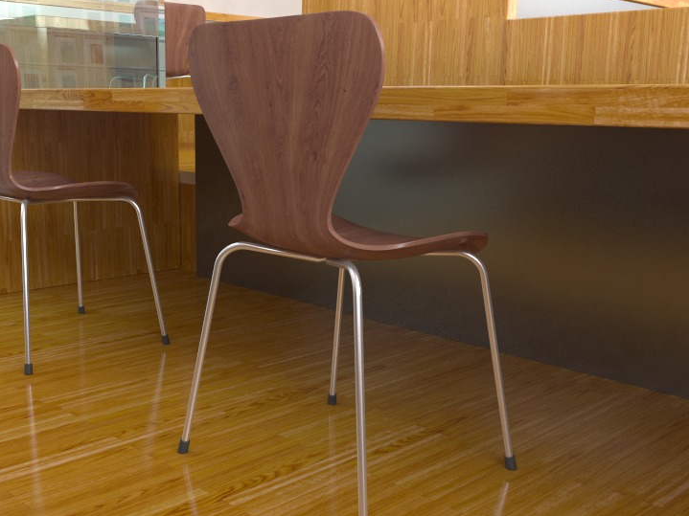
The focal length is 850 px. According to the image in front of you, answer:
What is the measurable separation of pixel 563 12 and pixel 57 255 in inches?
65.9

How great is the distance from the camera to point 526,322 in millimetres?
2011

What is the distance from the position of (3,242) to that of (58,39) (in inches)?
26.2

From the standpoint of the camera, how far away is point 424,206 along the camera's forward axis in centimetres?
218

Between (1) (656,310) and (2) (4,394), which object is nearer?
(2) (4,394)

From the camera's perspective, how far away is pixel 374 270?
2.32 meters

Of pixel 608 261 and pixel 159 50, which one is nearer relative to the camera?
pixel 608 261

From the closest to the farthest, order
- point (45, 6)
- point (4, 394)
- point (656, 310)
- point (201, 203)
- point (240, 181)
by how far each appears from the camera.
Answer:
point (240, 181)
point (4, 394)
point (656, 310)
point (201, 203)
point (45, 6)

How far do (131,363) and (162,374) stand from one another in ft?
0.38

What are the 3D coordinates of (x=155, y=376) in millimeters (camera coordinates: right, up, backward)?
(-406, -256, -1800)

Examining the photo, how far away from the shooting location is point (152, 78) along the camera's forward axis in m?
2.95

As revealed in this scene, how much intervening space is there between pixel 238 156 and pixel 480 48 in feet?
4.02

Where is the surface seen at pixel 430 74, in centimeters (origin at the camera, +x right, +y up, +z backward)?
(24, 51, -241)

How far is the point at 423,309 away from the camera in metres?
2.22

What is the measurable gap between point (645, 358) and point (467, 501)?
724 millimetres

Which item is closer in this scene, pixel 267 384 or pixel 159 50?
pixel 267 384

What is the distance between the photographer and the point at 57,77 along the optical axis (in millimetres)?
2650

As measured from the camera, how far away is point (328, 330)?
222 cm

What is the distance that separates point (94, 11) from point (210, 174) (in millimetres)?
944

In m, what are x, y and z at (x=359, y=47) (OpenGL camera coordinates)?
(0.02, 0.26, -1.06)

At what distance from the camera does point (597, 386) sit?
184 cm

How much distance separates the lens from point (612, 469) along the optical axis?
55.6 inches

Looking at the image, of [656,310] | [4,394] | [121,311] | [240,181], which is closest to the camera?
[240,181]
